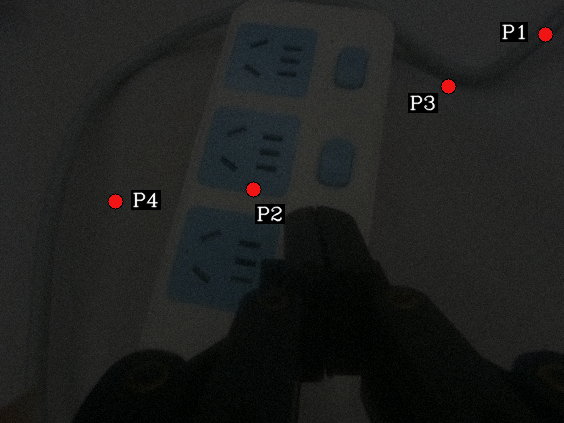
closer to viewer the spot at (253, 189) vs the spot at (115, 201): the spot at (253, 189)
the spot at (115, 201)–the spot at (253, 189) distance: 7 centimetres
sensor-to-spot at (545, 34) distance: 17 centimetres
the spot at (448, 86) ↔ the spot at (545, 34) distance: 4 centimetres
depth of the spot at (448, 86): 18 centimetres
